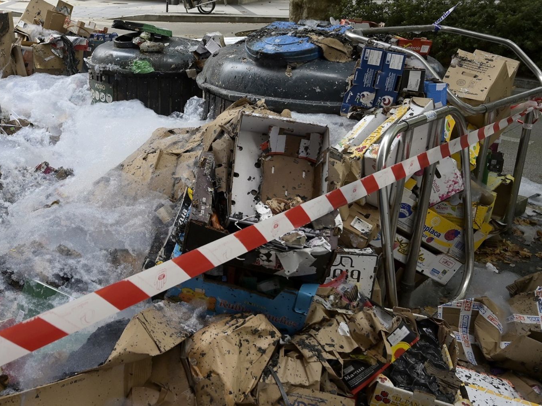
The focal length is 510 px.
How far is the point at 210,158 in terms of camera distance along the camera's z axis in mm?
2650

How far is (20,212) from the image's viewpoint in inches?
122

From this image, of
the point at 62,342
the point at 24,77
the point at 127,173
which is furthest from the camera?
the point at 24,77

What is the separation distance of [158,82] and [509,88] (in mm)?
3062

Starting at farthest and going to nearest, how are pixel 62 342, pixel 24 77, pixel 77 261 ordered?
1. pixel 24 77
2. pixel 77 261
3. pixel 62 342

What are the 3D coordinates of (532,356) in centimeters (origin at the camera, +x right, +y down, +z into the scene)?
(129, 76, 260)

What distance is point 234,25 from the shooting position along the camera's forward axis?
44.0 ft

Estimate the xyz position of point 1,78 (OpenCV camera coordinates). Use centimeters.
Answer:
(-325, -150, 590)

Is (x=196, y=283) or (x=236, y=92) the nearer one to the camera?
(x=196, y=283)

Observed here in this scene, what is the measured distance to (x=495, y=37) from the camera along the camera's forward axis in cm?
435

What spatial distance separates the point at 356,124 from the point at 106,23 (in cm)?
1087

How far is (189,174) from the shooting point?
309 centimetres

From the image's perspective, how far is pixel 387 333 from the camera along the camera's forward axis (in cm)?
225

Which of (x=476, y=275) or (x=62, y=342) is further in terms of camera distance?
(x=476, y=275)

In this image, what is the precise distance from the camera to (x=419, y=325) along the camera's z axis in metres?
2.42

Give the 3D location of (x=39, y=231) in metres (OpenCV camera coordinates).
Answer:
(-1.30, 0.16, 2.76)

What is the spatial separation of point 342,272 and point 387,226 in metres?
0.33

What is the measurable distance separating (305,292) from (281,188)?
2.48 ft

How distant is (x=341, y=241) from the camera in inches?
108

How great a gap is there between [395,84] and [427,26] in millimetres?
1540

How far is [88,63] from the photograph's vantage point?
196 inches

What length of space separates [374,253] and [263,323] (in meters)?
0.81

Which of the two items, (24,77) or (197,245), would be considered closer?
(197,245)
